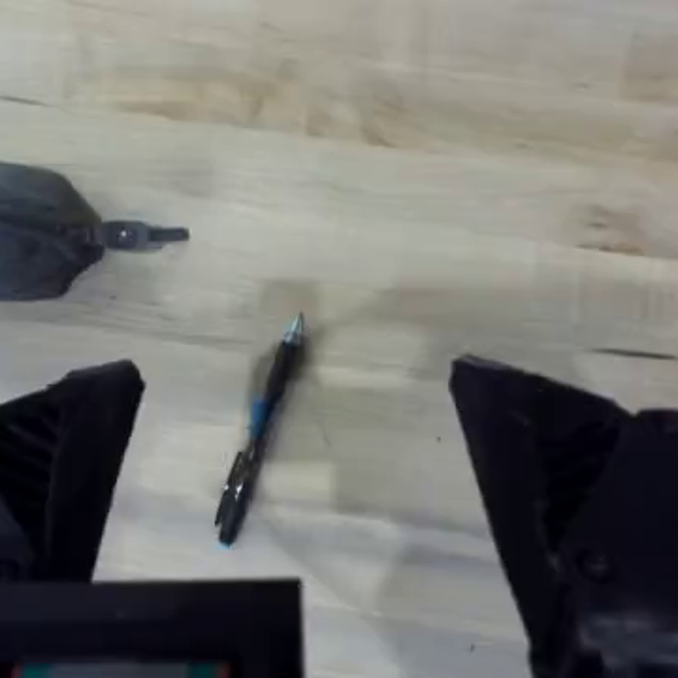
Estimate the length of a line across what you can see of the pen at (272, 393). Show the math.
Actual span ~ 14.3 cm
Edges: (219, 539), (302, 314)
Span in pixels = sqrt((302 - 219)**2 + (539 - 314)**2) = 240 px
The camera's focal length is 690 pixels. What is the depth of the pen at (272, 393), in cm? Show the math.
Depth = focal length * actual span / span in pixels = 690 * 14.3 / 240 = 41.1 cm
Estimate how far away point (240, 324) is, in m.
0.419
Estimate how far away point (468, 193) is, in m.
0.411
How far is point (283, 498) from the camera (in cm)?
41.8
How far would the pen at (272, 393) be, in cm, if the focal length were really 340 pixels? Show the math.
Depth = focal length * actual span / span in pixels = 340 * 14.3 / 240 = 20.3 cm
